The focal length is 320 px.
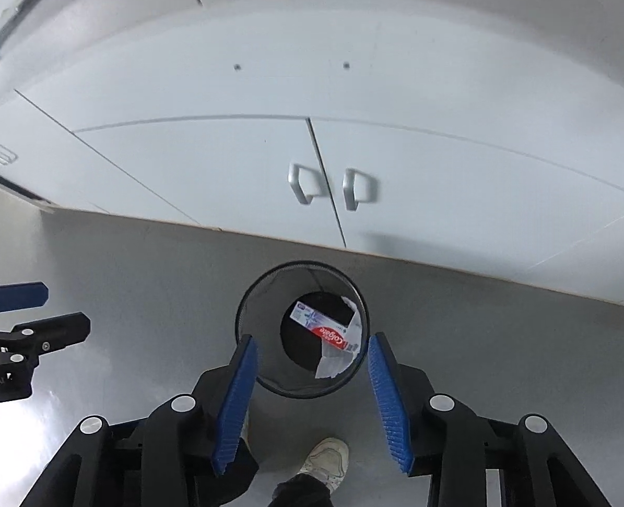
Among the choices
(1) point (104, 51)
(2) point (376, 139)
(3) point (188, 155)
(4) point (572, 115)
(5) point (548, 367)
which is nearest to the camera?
(4) point (572, 115)

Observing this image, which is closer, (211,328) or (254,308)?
(254,308)

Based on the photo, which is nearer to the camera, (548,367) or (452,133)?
(452,133)

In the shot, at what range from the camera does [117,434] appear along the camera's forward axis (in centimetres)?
6.6

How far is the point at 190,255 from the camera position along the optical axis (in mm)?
918

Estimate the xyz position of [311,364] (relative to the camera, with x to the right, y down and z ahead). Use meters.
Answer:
(-0.002, 0.275, 0.769)

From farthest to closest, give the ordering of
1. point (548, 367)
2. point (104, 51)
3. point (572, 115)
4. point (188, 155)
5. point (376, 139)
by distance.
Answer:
point (548, 367) > point (188, 155) > point (376, 139) > point (104, 51) > point (572, 115)

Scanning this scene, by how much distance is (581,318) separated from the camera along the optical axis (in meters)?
0.637

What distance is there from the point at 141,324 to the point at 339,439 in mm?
689

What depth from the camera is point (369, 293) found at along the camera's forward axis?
773mm

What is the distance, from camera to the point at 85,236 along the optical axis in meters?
1.040

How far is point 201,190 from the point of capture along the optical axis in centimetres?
59.1

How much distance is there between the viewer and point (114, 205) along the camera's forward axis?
87.3cm

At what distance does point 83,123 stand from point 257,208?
373 millimetres

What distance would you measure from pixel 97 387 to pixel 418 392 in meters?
1.194

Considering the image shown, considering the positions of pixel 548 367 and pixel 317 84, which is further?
pixel 548 367

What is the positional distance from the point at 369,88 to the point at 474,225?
306 millimetres

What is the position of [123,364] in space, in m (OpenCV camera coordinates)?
(-0.623, 0.356, 0.881)

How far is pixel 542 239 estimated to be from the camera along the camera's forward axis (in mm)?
412

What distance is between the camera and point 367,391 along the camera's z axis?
0.734 m

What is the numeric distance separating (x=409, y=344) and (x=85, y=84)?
0.795 m

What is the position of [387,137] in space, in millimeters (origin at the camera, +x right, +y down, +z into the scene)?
(74, -115, 298)

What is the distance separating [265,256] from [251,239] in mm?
67
